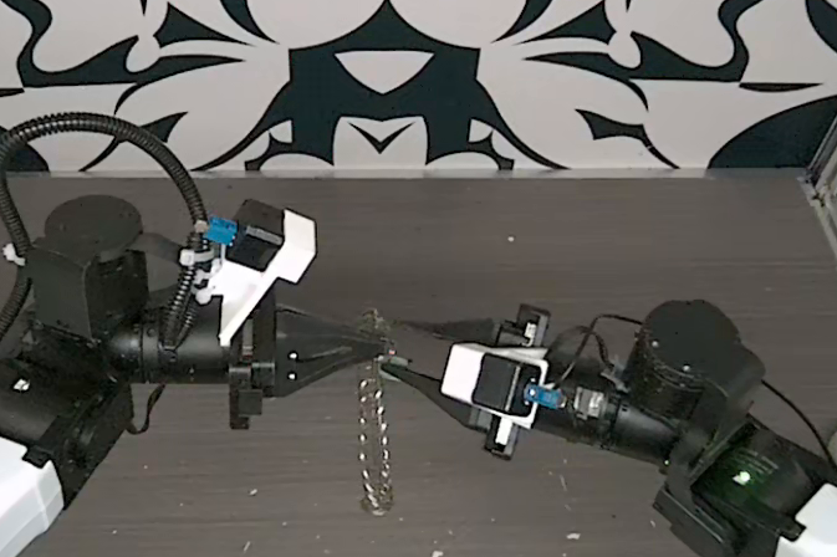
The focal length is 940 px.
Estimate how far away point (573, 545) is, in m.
0.93
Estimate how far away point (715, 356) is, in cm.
53.3
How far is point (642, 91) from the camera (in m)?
1.18
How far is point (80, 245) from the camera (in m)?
0.54
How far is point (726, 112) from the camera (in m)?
1.20
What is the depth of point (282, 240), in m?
0.55
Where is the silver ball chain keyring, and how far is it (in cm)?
(376, 471), 65.5 cm
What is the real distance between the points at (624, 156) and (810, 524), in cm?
79.5
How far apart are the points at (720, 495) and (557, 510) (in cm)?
40.8
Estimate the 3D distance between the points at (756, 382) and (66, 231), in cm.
40.2
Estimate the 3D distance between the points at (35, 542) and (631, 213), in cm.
94.4
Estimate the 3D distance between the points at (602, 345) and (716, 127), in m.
0.75
